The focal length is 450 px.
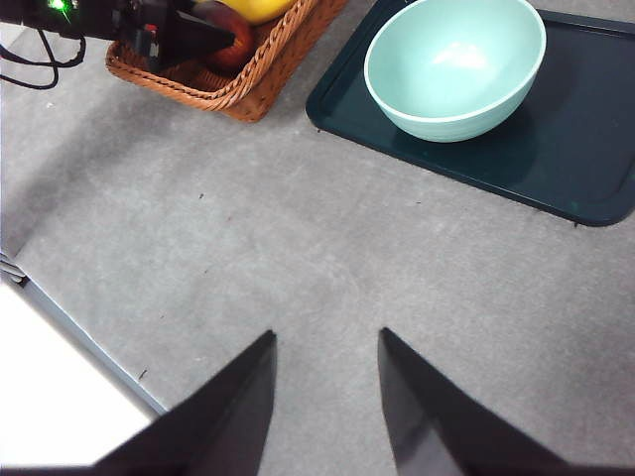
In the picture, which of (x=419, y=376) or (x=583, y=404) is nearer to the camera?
(x=419, y=376)

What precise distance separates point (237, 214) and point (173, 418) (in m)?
0.32

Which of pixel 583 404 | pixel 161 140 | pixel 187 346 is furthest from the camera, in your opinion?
pixel 161 140

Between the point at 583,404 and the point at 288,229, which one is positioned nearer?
the point at 583,404

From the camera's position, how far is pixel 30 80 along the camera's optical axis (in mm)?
603

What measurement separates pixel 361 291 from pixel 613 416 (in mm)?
162

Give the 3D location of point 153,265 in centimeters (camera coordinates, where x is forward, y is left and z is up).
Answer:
(39.4, 15.1, -2.5)

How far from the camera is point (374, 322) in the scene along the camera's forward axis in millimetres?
307

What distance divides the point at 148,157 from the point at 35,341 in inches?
7.88

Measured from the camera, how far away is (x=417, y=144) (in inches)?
13.98

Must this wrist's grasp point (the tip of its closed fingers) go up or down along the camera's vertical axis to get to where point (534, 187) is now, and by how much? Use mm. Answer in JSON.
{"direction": "up", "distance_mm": 63}

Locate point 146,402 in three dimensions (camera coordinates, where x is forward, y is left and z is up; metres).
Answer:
(0.343, 0.136, -0.126)

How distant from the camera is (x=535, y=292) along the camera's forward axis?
28.2 centimetres

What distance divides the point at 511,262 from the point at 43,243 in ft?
1.44

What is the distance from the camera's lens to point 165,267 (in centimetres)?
38.9

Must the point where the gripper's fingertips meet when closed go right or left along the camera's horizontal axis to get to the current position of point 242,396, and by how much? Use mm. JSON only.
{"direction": "left", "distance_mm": 17}

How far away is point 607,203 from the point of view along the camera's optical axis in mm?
286

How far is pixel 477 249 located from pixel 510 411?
10.3cm

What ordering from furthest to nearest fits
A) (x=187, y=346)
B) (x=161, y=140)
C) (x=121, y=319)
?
(x=161, y=140) → (x=121, y=319) → (x=187, y=346)

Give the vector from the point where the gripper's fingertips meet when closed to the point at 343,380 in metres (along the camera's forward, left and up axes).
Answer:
(0.174, -0.011, -0.066)

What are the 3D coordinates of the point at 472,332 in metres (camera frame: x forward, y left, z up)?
(0.284, -0.093, -0.061)

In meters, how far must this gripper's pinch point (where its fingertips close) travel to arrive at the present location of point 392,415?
0.03

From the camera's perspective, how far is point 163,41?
37.8 centimetres

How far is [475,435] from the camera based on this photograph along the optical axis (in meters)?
0.07

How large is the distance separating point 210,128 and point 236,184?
8.2 centimetres

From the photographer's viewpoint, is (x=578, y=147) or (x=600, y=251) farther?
(x=578, y=147)

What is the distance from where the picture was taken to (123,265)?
15.98 inches
